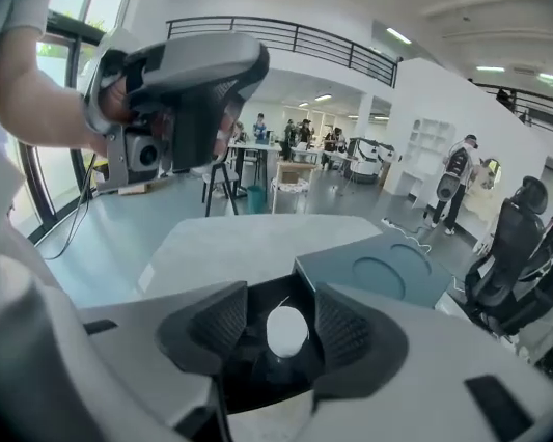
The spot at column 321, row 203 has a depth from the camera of 2353 mm.
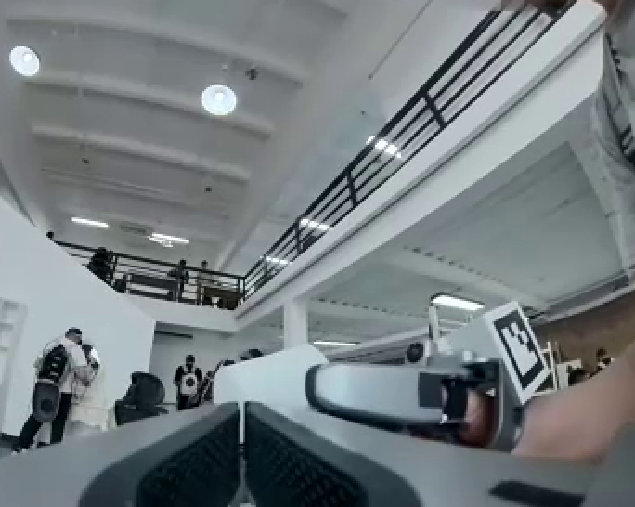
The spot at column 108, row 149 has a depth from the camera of 4951 mm.
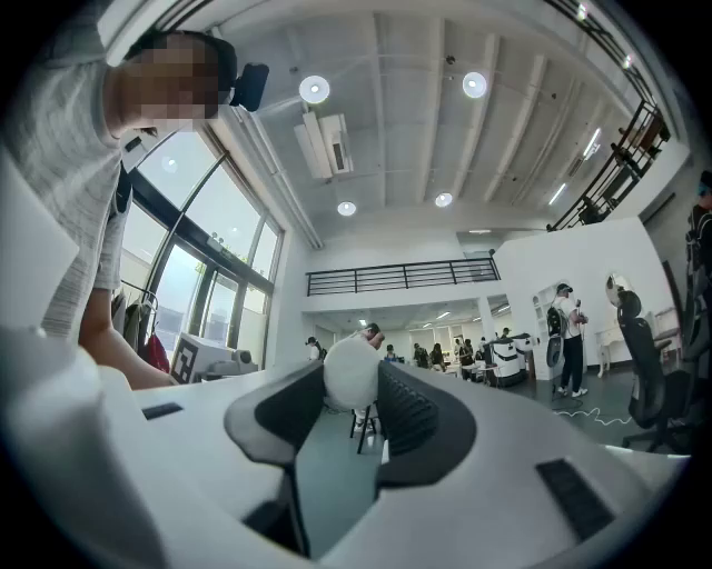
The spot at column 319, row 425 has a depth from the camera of 2108 mm.
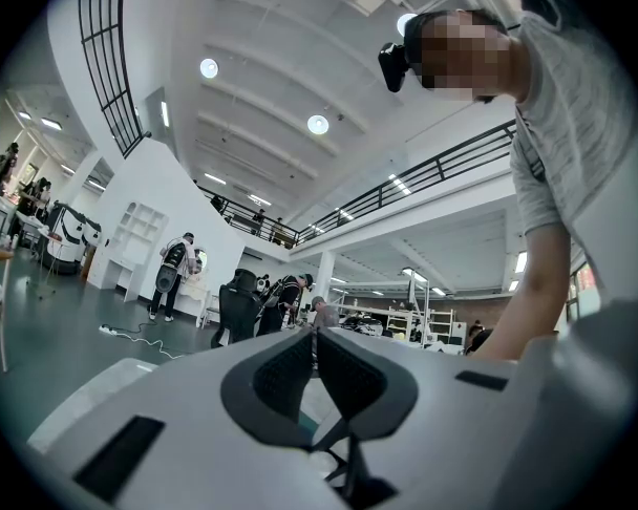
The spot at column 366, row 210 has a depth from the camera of 3551 mm.
